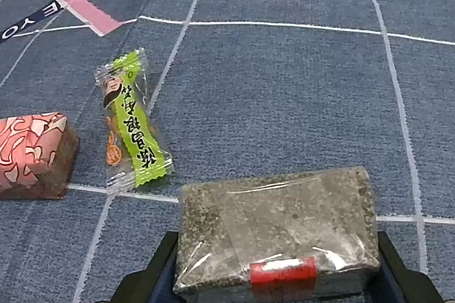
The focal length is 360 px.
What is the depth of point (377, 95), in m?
0.173
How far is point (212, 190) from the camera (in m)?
0.110
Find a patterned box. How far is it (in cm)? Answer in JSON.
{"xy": [25, 157], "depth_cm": 12.2}
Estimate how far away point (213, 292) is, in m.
0.095
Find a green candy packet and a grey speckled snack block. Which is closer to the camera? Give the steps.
Green candy packet: pixel (138, 157), depth ~ 14.0 cm
Grey speckled snack block: pixel (281, 220), depth ~ 10.2 cm
Compare the depths: 10.2 < 14.0
Closer to the camera: grey speckled snack block
